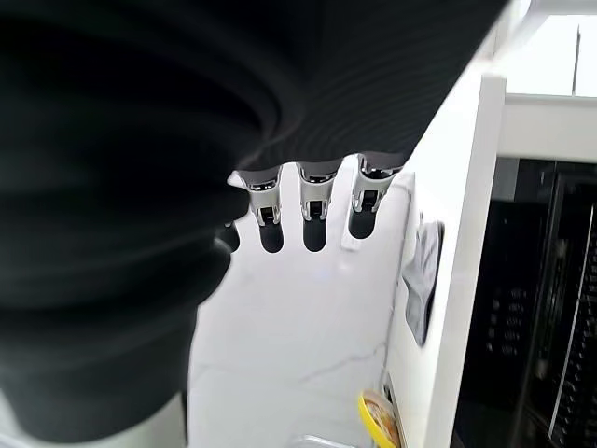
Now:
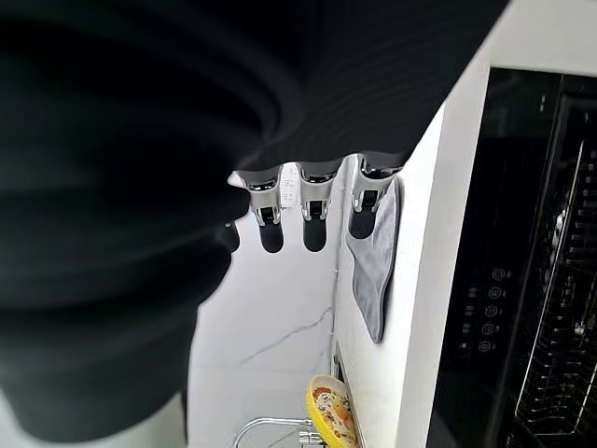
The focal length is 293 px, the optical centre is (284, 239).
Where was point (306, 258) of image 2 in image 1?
[367, 289]
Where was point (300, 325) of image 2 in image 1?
[355, 354]
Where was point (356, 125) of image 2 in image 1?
on the gripper
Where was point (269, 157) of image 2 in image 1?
on the gripper
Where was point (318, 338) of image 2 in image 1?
[371, 370]
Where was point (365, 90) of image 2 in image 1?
on the gripper
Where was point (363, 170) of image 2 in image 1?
on the gripper
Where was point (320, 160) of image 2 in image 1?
on the gripper
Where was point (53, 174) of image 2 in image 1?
on the gripper
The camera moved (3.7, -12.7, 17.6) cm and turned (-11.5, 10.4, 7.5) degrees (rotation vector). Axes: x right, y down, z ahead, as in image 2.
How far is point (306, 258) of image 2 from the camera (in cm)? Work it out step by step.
Same point in image 1: (367, 289)
Lens distortion: small
With the camera's turn undone = (367, 289) rotated by (11.5, -10.4, -7.5) degrees = (313, 222)
Parallax in y = 222 - 258 = -36 px
Pixels from centre = 222 - 239 = -17 px
Depth = (focal length · move down - pixels from centre · move ahead) / parallax = (293 · (-12.7) - (-17) · 17.6) / (-36) = (-3721.1 - (-299.2)) / (-36) = -3421.9 / (-36) = 95.1 cm
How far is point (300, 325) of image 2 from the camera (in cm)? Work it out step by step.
Same point in image 1: (355, 354)
Lens distortion: small
With the camera's turn undone = (355, 354) rotated by (11.5, -10.4, -7.5) degrees = (308, 282)
Parallax in y = 282 - 325 = -43 px
Pixels from centre = 282 - 239 = 43 px
Depth = (focal length · move down - pixels from centre · move ahead) / parallax = (293 · (-12.7) - 43 · 17.6) / (-43) = (-3721.1 - 756.8) / (-43) = -4477.9 / (-43) = 104.1 cm
